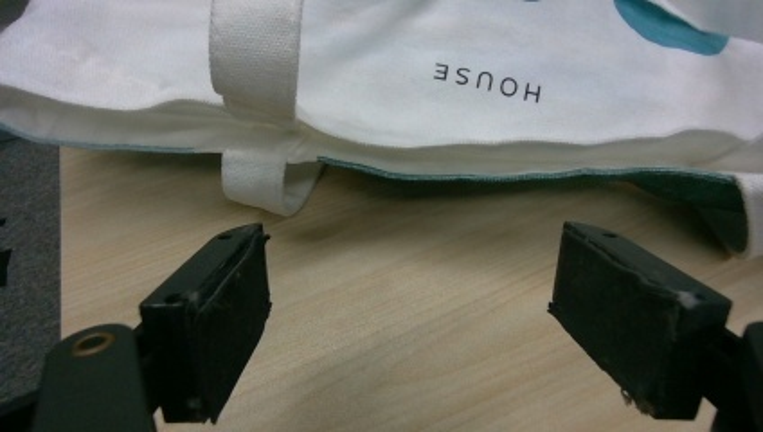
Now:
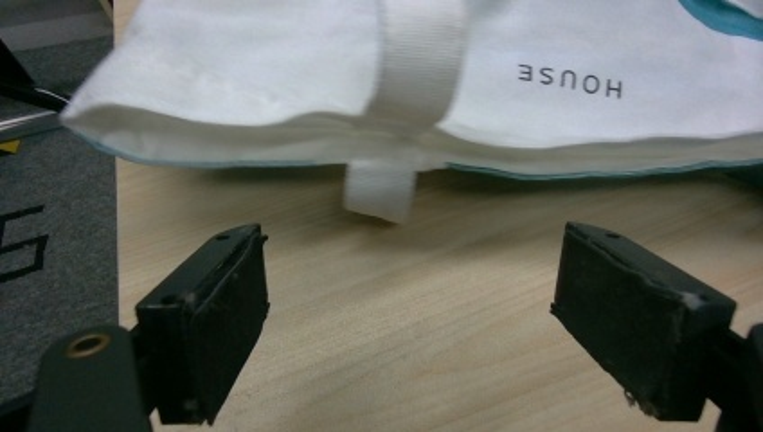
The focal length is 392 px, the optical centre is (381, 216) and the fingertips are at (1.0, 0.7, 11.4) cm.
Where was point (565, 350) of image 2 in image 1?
[526, 353]
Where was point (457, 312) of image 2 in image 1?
[418, 319]
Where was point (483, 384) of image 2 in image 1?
[444, 391]
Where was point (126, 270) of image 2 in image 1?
[71, 290]
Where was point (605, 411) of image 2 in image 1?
[565, 413]
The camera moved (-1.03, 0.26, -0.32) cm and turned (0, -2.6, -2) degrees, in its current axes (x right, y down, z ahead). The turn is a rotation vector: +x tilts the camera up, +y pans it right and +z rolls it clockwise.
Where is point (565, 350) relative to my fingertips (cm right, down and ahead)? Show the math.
Same point in image 1: (526, 353)
Lens distortion: small
Without the rotation = (526, 353) rotated by (0, 2.6, 2) degrees = (542, 361)
Shift in x = 542 - 565 = -23 px
Pixels from centre = 542 - 381 = 161 px
Depth = (focal length × move right - pixels from centre × move ahead) / shift = (392 × (-1.03) - 161 × (-0.32)) / (-23) = (-403.76 - (-51.52)) / (-23) = -352.24 / (-23) = 15.3 cm
Right of the camera = (x - centre x) × depth / focal length = (565 - 381) × 15.3 / 392 = 7.2 cm
Down from the camera = (y - centre y) × depth / focal length = (350 - 216) × 15.3 / 392 = 5.2 cm
From the fingertips = (right, down, depth) - fingertips = (7.2, 5.2, 15.3) - (1.0, 0.7, 11.4) = (6.2, 4.5, 3.9) cm
Is that point where the fingertips would close? no
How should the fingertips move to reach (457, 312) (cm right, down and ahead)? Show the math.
Same point in image 1: (418, 319)
Lens distortion: small
Without the rotation = (418, 319) rotated by (0, 2.6, 2) degrees = (432, 321)
Shift in x = 432 - 457 = -25 px
Pixels from centre = 432 - 381 = 51 px
Depth = (focal length × move right - pixels from centre × move ahead) / shift = (392 × (-1.03) - 51 × (-0.32)) / (-25) = (-403.76 - (-16.32)) / (-25) = -387.44 / (-25) = 15.5 cm
Right of the camera = (x - centre x) × depth / focal length = (457 - 381) × 15.5 / 392 = 3.0 cm
Down from the camera = (y - centre y) × depth / focal length = (312 - 216) × 15.5 / 392 = 3.8 cm
From the fingertips = (right, down, depth) - fingertips = (3.0, 3.8, 15.5) - (1.0, 0.7, 11.4) = (2.0, 3.1, 4.1) cm
Is that point where the fingertips would close? no
